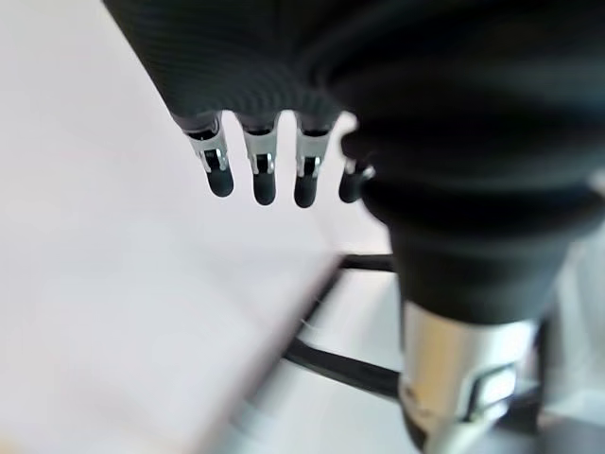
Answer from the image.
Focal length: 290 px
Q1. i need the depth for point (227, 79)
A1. Approximately 72mm.

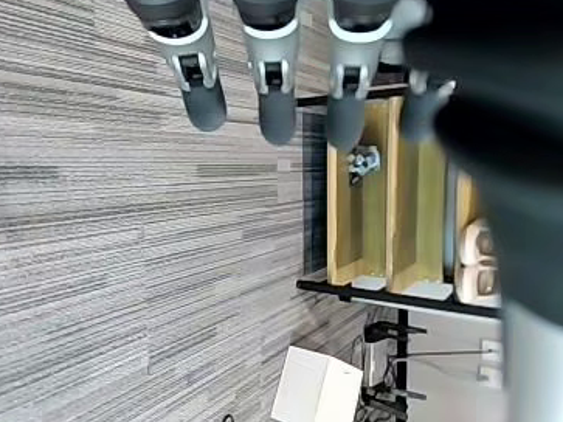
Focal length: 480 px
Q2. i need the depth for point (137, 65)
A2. Approximately 907mm.

